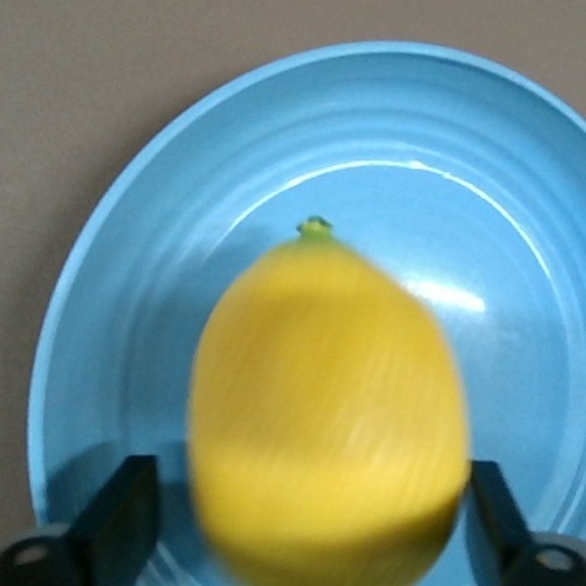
<question>Give me the width of the lemon @ (331, 424), please.
(a) 6.7cm
(b) 13.8cm
(c) 28.5cm
(d) 58.8cm</question>
<answer>a</answer>
<question>Which one's further back, the lemon @ (331, 424) or the blue plate @ (449, 168)?
(a) the blue plate
(b) the lemon</question>
<answer>a</answer>
